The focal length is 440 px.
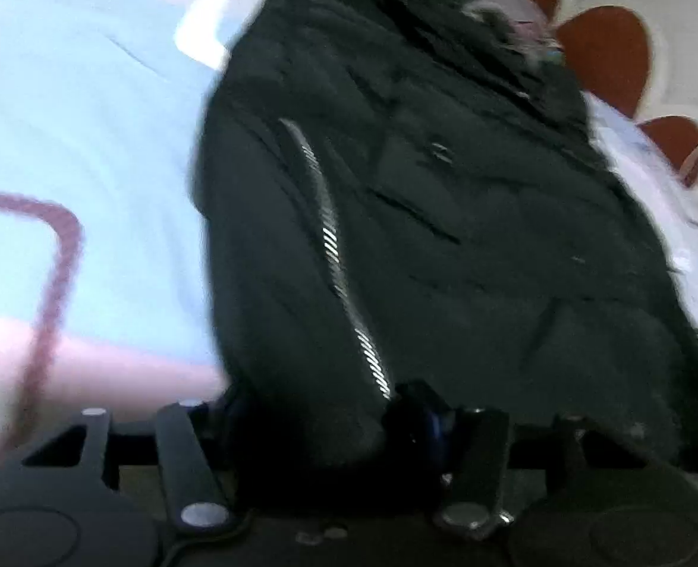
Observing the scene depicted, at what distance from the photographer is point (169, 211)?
17.0 cm

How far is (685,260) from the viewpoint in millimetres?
583

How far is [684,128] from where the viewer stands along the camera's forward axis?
43.53 inches

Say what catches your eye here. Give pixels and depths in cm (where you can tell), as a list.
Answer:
- silver zip [330,239]
- bed sheet [20,117]: 15.0 cm
- large black padded jacket [406,212]: 23.3 cm

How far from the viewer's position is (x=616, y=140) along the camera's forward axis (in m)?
0.73

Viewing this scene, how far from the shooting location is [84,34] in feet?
0.64

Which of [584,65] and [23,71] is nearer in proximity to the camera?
[23,71]

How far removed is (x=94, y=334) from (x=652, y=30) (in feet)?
6.15

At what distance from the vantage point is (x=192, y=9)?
25.7 centimetres

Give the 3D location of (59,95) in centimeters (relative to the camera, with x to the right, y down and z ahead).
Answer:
(-13.9, -9.1, 16.7)

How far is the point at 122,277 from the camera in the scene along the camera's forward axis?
0.473 feet

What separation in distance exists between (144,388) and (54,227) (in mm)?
70

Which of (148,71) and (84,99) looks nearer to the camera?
(84,99)

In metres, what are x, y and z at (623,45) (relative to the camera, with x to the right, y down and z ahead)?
(1.062, -0.919, 1.291)

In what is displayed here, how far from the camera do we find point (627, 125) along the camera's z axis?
93.3 centimetres

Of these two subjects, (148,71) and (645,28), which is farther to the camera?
(645,28)

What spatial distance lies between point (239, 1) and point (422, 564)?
1.202 ft

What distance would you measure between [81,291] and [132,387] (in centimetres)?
3.9
